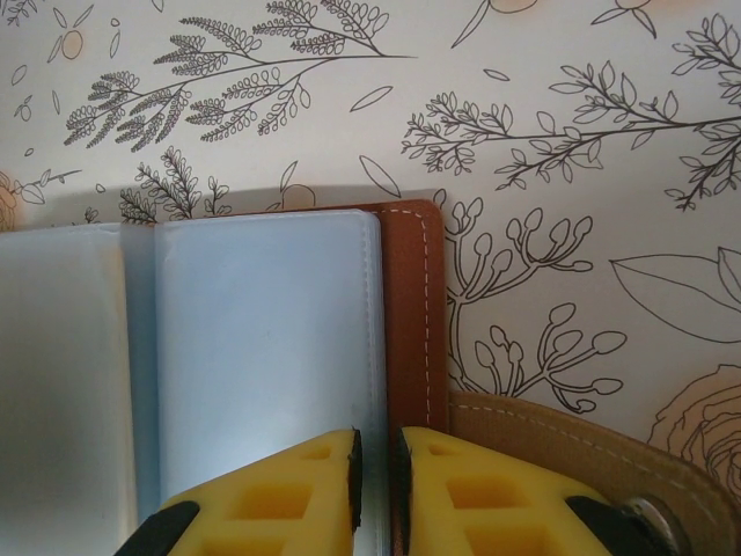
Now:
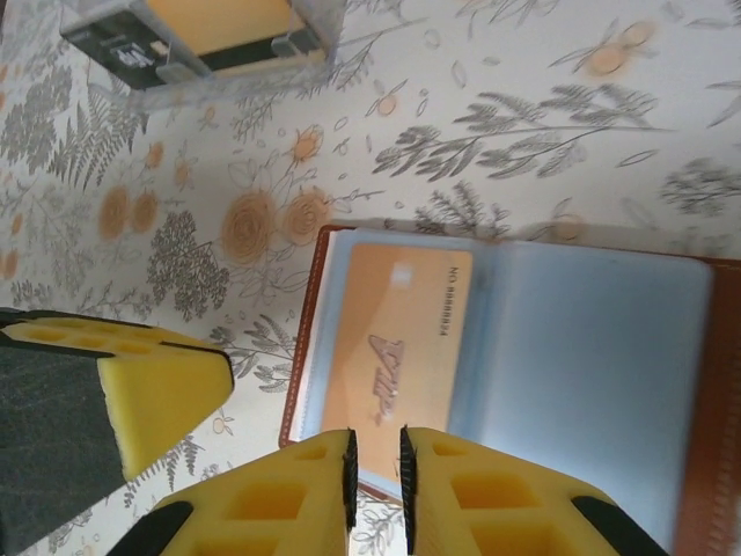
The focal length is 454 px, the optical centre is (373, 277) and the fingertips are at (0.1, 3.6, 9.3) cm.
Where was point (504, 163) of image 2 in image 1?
[217, 119]
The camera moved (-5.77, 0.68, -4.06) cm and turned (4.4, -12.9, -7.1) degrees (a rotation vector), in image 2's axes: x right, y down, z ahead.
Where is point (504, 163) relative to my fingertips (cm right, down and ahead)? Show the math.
Same point in image 1: (217, 119)
Lens distortion: small
With the camera's turn undone = (217, 119) rotated by (-4.4, 12.9, 7.1) degrees = (344, 153)
Parallax in x = 344 - 504 = -160 px
Pixels from centre = 344 - 373 = -29 px
Depth = (focal length × move right - pixels from centre × move ahead) / parallax = (454 × (-5.77) - (-29) × (-4.06)) / (-160) = (-2619.58 - 117.74) / (-160) = -2737.32 / (-160) = 17.1 cm
Right of the camera = (x - centre x) × depth / focal length = (504 - 373) × 17.1 / 454 = 4.9 cm
Down from the camera = (y - centre y) × depth / focal length = (163 - 277) × 17.1 / 454 = -4.3 cm
From the fingertips = (right, down, depth) - fingertips = (4.9, -4.3, 17.1) - (0.1, 3.6, 9.3) = (4.8, -7.9, 7.8) cm
Between the fingers? no
